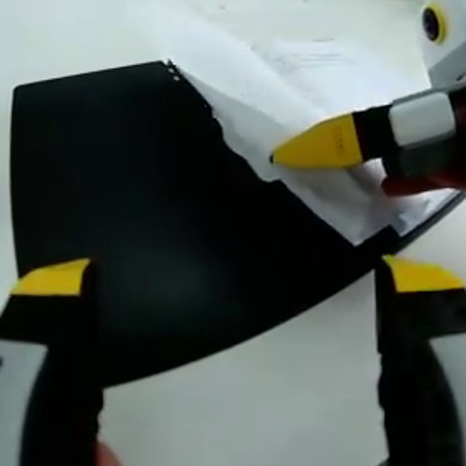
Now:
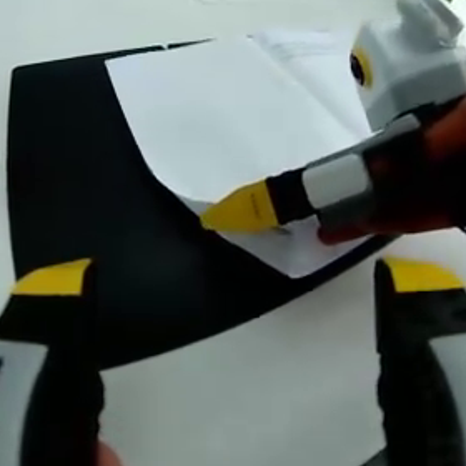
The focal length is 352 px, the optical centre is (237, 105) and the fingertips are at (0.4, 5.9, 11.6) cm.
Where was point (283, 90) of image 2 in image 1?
[287, 102]
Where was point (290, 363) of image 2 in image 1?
[299, 374]
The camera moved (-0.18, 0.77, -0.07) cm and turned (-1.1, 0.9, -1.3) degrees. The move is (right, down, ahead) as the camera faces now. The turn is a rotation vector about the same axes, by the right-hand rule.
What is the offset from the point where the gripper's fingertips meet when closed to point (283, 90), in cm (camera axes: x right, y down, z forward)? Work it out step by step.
Match in image 1: (287, 102)
Lens distortion: small
Without the rotation = (287, 102) rotated by (1.1, -0.9, 1.3) degrees = (282, 96)
Parallax in y = 96 - 90 = 6 px, too small to triangulate
Estimated depth ≈ 36.7 cm
Right of the camera = (x - centre x) · depth / focal length = (283 - 237) · 36.7 / 352 = 4.8 cm
Down from the camera = (y - centre y) · depth / focal length = (90 - 105) · 36.7 / 352 = -1.6 cm
Offset = (right, down, depth) - fingertips = (4.8, -1.6, 36.7) - (0.4, 5.9, 11.6) = (4.4, -7.5, 25.1) cm
Between the fingers? no
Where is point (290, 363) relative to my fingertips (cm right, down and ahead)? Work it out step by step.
Match in image 1: (299, 374)
Lens distortion: too large to triangulate
Estimated depth ≈ 15.9 cm
Right of the camera ≈ 3.0 cm
Down from the camera ≈ 14.7 cm
Offset = (right, down, depth) - fingertips = (3.0, 14.7, 15.9) - (0.4, 5.9, 11.6) = (2.6, 8.8, 4.3) cm
Between the fingers? no
